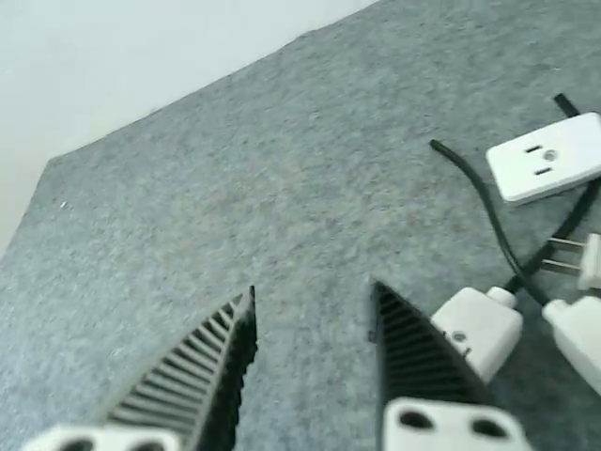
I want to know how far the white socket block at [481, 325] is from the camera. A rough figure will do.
Around 7 in.
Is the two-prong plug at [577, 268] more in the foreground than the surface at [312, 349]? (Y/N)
Y
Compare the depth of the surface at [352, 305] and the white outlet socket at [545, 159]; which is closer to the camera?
The white outlet socket at [545, 159] is closest.
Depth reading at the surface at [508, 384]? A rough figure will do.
Looks like 7 in.
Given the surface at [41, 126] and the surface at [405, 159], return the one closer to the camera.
The closer one is the surface at [405, 159].
